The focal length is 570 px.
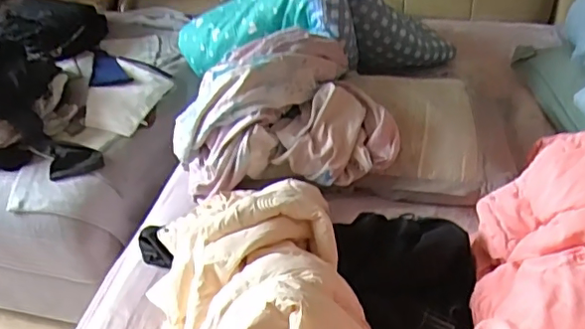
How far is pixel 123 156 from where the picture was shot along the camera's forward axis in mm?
1388

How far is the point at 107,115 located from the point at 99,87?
0.318ft

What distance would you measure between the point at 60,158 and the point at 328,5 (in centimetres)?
71.3

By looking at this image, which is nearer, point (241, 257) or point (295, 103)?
point (241, 257)

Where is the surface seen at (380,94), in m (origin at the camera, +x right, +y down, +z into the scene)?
(0.185, -0.145, 1.182)

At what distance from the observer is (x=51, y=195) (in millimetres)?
1258

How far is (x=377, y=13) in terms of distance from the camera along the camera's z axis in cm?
136.2

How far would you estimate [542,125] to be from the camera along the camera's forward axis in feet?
4.299

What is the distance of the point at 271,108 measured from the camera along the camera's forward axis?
1.118 m

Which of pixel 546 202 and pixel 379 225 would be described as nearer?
pixel 546 202

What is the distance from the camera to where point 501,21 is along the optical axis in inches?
65.39

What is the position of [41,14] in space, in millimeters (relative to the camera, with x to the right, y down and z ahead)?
(-717, -428, 1614)

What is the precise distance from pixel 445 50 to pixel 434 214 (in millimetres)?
550

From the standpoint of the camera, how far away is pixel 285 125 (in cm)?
114.1

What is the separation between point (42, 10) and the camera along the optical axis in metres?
1.619

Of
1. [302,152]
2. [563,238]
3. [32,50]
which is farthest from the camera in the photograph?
[32,50]

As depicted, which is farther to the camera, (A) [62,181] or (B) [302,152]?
(A) [62,181]

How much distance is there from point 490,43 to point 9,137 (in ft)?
4.122

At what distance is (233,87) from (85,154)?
44.6 cm

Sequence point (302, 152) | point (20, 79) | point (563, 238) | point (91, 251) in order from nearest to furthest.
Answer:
point (563, 238), point (302, 152), point (91, 251), point (20, 79)

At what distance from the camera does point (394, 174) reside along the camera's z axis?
3.678ft

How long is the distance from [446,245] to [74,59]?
1.162m

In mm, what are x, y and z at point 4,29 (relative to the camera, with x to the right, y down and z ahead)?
(-806, -378, 1582)
